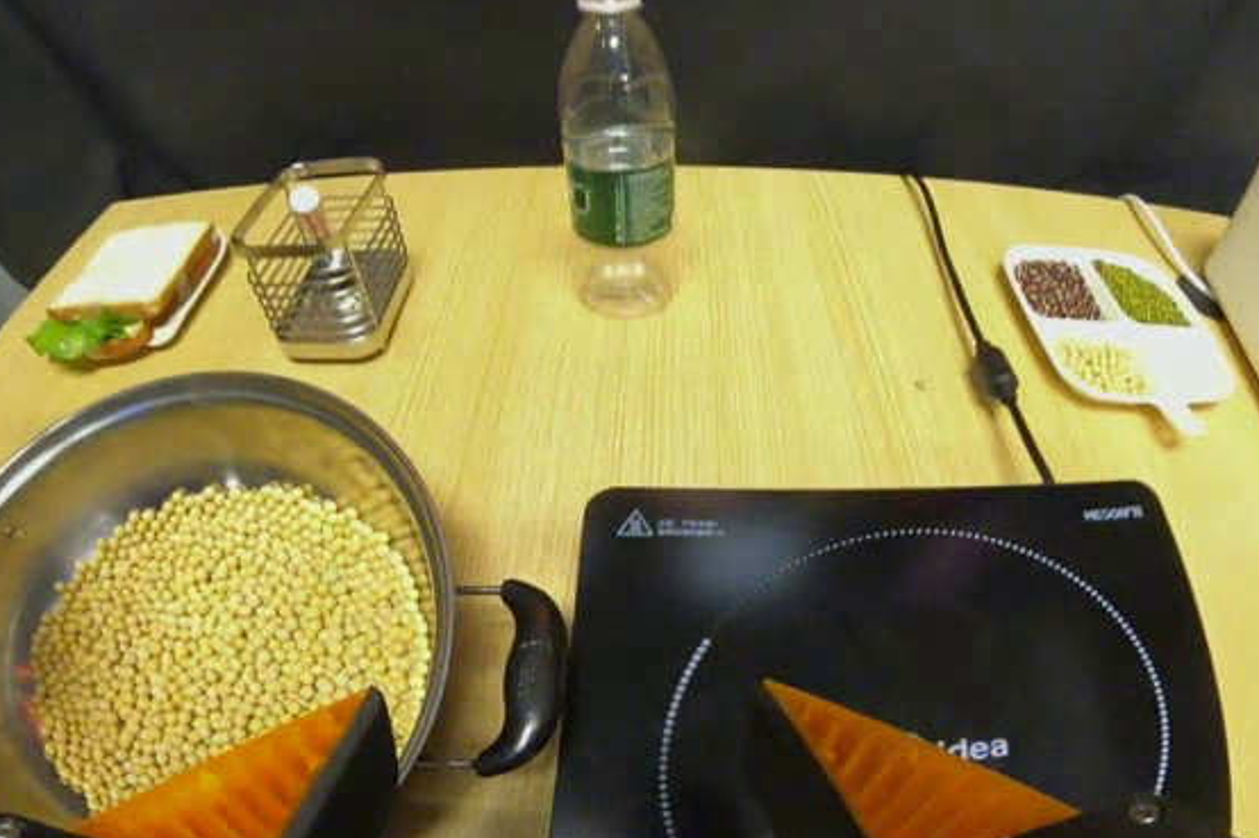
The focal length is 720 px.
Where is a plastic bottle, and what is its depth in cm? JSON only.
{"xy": [619, 87], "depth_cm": 34.2}
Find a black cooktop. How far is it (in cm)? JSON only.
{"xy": [973, 609], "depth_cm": 23.0}
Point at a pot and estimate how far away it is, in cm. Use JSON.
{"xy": [205, 428], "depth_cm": 32.7}
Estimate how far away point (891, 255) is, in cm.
48.6
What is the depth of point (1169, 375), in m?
0.34
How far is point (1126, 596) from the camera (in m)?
0.22
